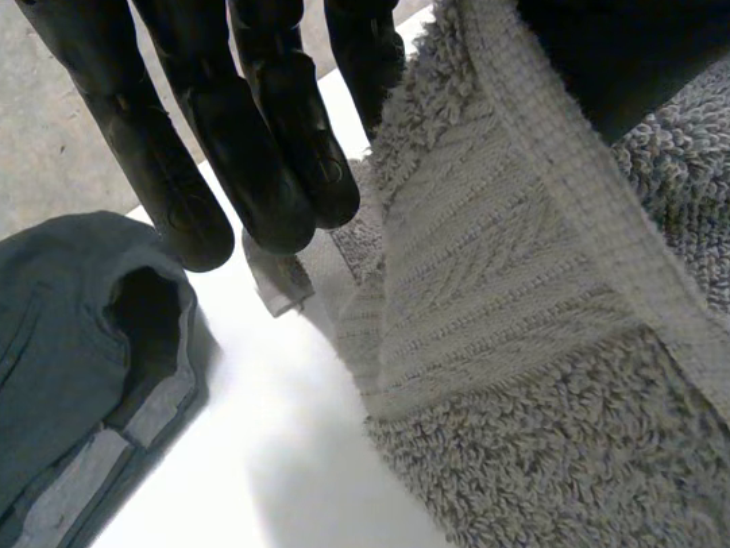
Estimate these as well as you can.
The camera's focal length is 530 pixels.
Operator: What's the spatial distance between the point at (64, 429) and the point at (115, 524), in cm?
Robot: 7.8 cm
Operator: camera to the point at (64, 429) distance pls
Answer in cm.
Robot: 27.5 cm
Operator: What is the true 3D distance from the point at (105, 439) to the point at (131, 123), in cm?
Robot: 18.8 cm
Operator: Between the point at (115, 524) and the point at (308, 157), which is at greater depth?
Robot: the point at (115, 524)
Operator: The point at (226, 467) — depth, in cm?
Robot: 22.4 cm
